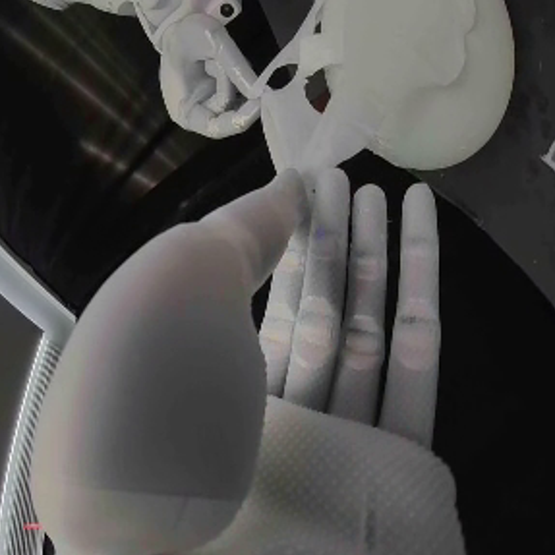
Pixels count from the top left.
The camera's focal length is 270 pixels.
What distance separates the spot at pixel <200, 182> from the camera (cm)?
121.9 centimeters
In this picture, how far from the camera is the spot at pixel <37, 93> (cm)?
69.2 centimeters
I'm wondering how far the spot at pixel <53, 190> is from the spot at pixel <93, 122>. (Unit: cm)
35.6 centimeters
Depth reading at the spot at pixel <93, 122> (cm)?
87.4 centimeters
How far away from the viewer does the spot at pixel <20, 499> sit (cm)?
63.1 centimeters
Estimate how far from the lens the spot at pixel <196, 180> is. (Unit: cm)
120.6 centimeters
depth of the spot at pixel <53, 190>
(Unit: cm)
92.7 centimeters
please estimate depth for the spot at pixel <265, 161>
(Unit: cm)
113.5 centimeters
